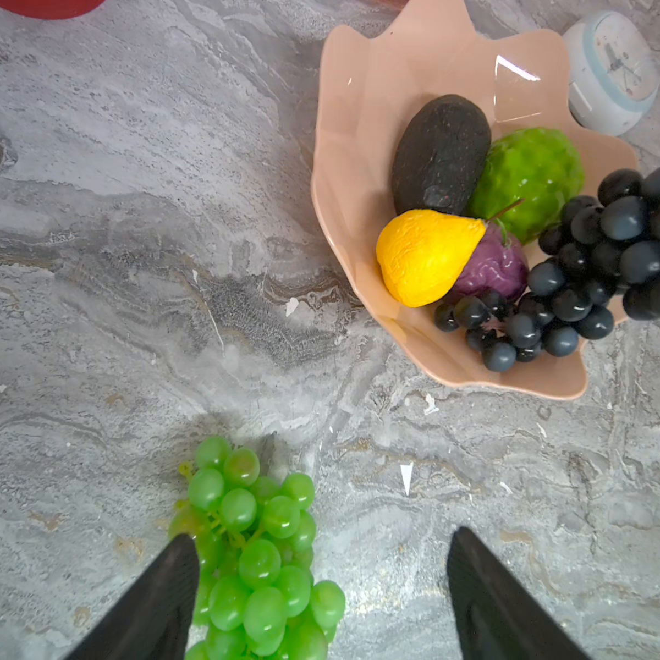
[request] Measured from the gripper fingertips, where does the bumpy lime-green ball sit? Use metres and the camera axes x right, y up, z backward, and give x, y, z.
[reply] (0.130, 0.148, -0.134)
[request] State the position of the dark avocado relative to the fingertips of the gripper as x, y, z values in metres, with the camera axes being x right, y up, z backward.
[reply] (0.074, 0.157, -0.134)
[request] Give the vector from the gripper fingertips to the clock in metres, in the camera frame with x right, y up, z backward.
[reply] (0.260, 0.261, -0.236)
